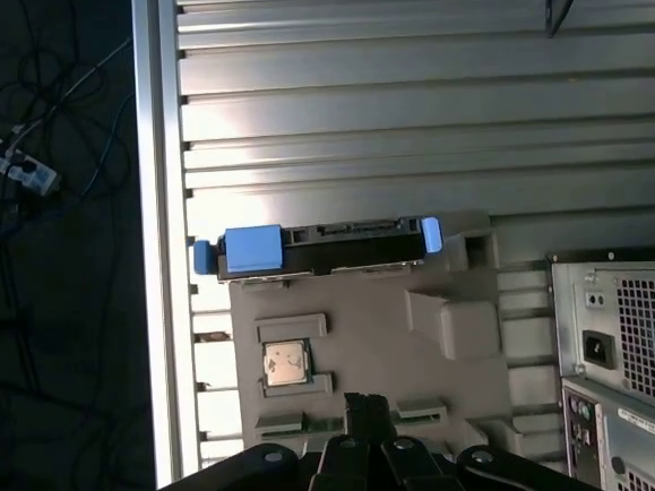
Please report the distance between the lens and the disk at (x=318, y=247).
A. 21.5 centimetres
B. 46.7 centimetres
-> A
Camera distance of the beige holder at (x=358, y=338)?
A. 65.7 centimetres
B. 35.8 centimetres
-> B
If you measured from the camera, would the computer case at (x=635, y=362) or the square processor chip at (x=286, y=362) be closer?
A. the computer case
B. the square processor chip
-> A
What distance separates the power strip at (x=17, y=170) from the camera?
A. 112.4 centimetres
B. 47.2 centimetres
C. 72.9 centimetres
-> A
Work out how far the ribbed metal table at (x=369, y=101) is from the camera's viewpoint.
A. 74.7 centimetres
B. 37.4 centimetres
C. 149.2 centimetres
D. 18.7 centimetres
-> B
Camera-to-surface at (x=630, y=240) range?
A. 37.0 centimetres
B. 52.8 centimetres
-> A
From where the camera stands, is the surface at (x=274, y=339) or the surface at (x=32, y=85) closer?
A. the surface at (x=32, y=85)
B. the surface at (x=274, y=339)
-> B
Tell me how far it is between the computer case at (x=635, y=362) and the power strip at (x=17, y=170).
A. 224.1 centimetres
B. 131.6 centimetres
-> B
